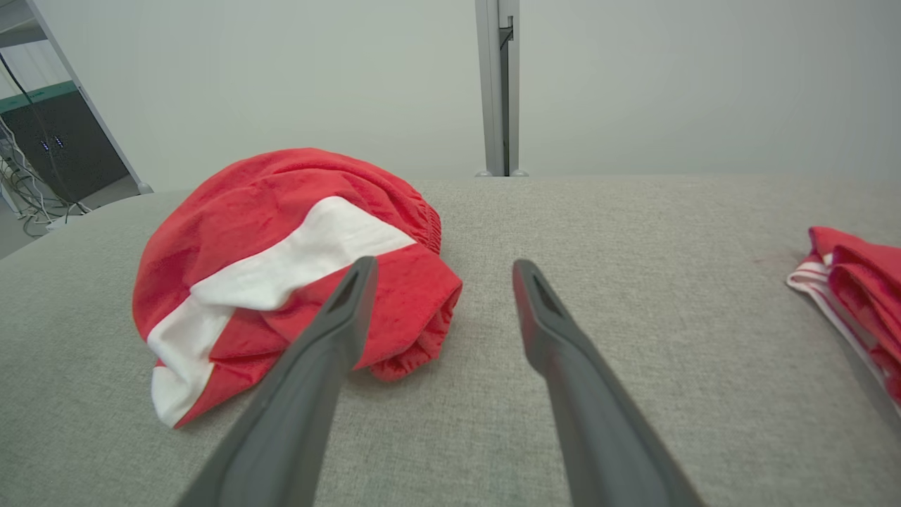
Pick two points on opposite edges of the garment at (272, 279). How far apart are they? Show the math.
Actual size ~ 16.6 cm
Opposite edges: (132, 310), (440, 243)
Size in pixels = sqrt((440 - 132)**2 + (310 - 243)**2) = 315 px
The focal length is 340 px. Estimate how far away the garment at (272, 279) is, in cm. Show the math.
Depth = focal length * actual size / size in pixels = 340 * 16.6 / 315 = 17.9 cm
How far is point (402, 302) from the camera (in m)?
0.151
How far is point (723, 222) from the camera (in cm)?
25.8
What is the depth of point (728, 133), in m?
0.552
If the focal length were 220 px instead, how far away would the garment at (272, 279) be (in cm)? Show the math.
Depth = focal length * actual size / size in pixels = 220 * 16.6 / 315 = 11.6 cm
